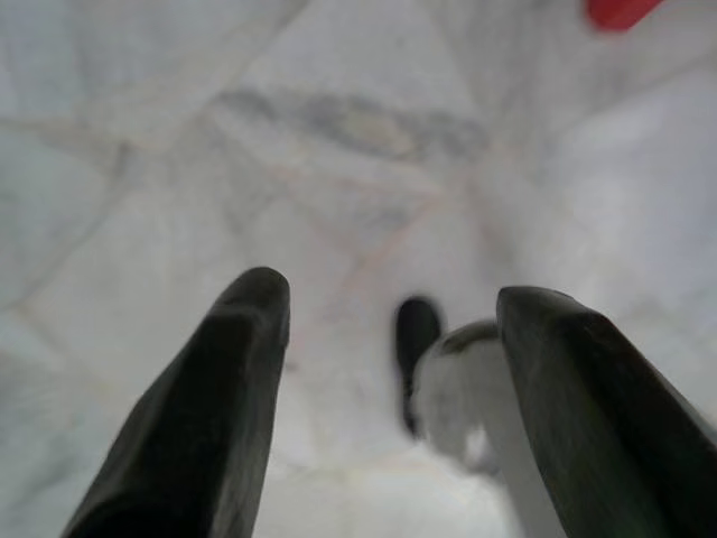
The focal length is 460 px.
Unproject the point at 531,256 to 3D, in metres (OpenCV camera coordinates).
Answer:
(0.239, -0.018, 0.637)

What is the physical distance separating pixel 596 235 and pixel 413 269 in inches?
10.35

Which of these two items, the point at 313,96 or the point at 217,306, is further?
the point at 313,96

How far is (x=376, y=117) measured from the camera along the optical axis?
2.104 feet

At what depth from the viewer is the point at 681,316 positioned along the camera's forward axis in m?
0.64

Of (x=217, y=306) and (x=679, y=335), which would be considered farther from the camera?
(x=679, y=335)

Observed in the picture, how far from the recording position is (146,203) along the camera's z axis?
645 mm

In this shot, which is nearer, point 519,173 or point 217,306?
point 217,306

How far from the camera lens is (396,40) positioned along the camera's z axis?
0.64 m

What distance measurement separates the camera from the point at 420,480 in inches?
24.88

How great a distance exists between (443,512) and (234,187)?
0.54 metres

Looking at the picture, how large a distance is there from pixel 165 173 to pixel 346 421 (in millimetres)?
434

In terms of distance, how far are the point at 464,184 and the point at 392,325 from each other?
0.22m

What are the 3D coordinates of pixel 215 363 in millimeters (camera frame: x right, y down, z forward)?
(-20, 13, 63)

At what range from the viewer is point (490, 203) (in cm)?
63.8

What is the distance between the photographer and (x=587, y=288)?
0.64m

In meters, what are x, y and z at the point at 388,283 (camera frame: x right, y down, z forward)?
(0.038, 0.020, 0.636)

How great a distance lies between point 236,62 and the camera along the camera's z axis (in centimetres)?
64.8

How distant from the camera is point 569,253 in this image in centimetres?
63.8

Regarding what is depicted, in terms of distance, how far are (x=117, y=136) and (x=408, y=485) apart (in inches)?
25.45

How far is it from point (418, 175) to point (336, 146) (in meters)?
0.12
